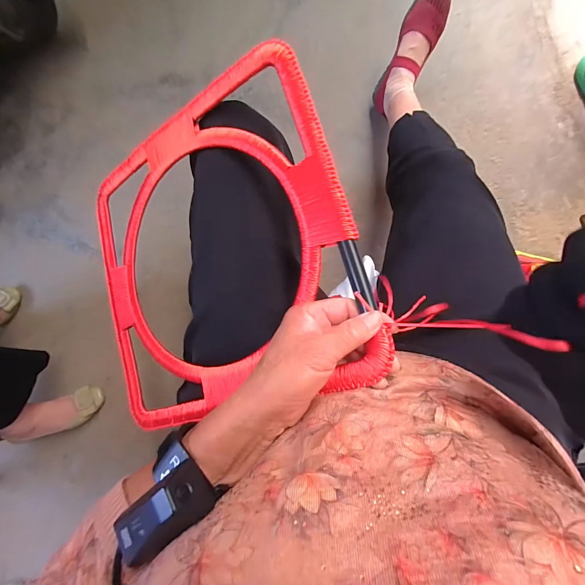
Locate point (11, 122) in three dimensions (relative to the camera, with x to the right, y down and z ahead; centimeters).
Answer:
(-92.0, -55.6, 103.6)

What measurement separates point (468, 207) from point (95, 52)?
1.218 meters

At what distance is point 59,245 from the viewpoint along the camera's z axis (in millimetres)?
975

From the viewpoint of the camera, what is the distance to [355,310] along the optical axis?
0.888 feet

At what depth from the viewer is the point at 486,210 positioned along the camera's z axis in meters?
0.423

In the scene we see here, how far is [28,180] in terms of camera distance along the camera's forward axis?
982 mm

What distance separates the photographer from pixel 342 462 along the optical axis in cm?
20.2

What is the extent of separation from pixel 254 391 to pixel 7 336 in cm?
115.9

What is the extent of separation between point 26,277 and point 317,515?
4.019 ft

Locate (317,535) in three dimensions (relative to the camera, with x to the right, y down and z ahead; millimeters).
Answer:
(13, 128, 166)

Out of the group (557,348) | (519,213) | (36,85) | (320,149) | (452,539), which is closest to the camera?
(452,539)

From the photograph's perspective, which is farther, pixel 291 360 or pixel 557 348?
pixel 291 360

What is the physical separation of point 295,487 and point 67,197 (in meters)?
1.092

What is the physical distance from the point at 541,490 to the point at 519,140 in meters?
0.893

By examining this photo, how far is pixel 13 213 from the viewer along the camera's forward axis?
104.2 cm

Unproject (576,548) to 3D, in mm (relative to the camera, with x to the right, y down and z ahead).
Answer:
(129, 117, 144)

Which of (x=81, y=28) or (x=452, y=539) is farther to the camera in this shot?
(x=81, y=28)

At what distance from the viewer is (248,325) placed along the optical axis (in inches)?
14.81

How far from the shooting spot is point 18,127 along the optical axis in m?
1.052

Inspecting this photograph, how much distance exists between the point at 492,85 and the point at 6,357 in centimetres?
131.7

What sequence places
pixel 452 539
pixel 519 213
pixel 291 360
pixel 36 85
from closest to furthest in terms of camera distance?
pixel 452 539 < pixel 291 360 < pixel 519 213 < pixel 36 85

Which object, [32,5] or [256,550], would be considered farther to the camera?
[32,5]

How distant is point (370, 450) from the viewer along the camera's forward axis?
0.207 metres
